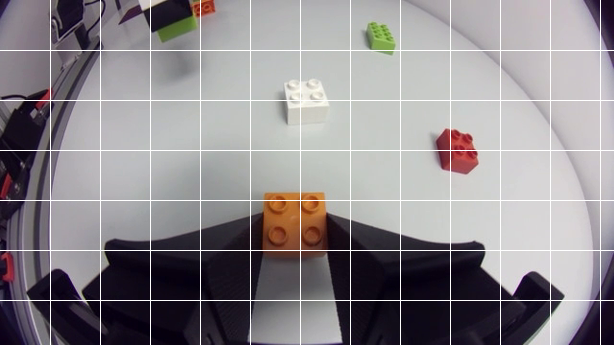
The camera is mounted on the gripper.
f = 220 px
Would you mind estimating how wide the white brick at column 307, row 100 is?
3.3 centimetres
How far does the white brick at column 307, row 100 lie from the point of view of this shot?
16.0 centimetres
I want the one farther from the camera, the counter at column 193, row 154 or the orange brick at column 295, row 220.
the counter
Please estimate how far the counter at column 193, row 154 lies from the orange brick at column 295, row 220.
9.9 centimetres
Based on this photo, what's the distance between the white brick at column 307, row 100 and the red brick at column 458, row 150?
12.9 centimetres
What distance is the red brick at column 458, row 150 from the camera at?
14.2 centimetres
